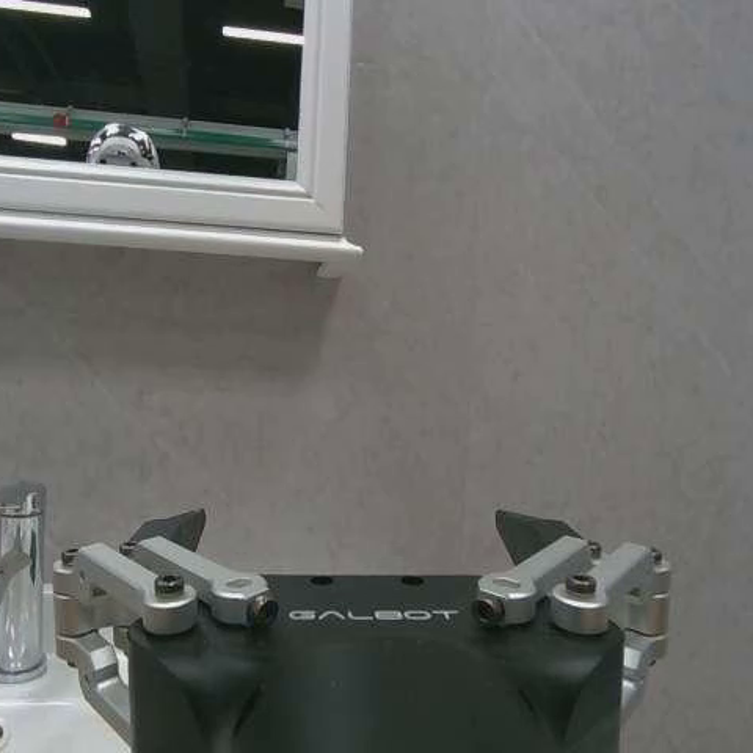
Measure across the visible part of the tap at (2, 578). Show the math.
Physical size ~ 18.8 cm
Edge pixels: (2, 488), (2, 683)
Size in the image = 683 - 488 = 195 px
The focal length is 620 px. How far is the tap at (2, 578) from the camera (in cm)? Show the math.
Distance = focal length * physical size / size in the image = 620 * 18.8 / 195 = 59.8 cm
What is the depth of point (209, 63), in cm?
60.7
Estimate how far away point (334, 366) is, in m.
0.70
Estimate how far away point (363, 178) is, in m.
0.70
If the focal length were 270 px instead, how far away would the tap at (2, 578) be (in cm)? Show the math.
Distance = focal length * physical size / size in the image = 270 * 18.8 / 195 = 26.0 cm
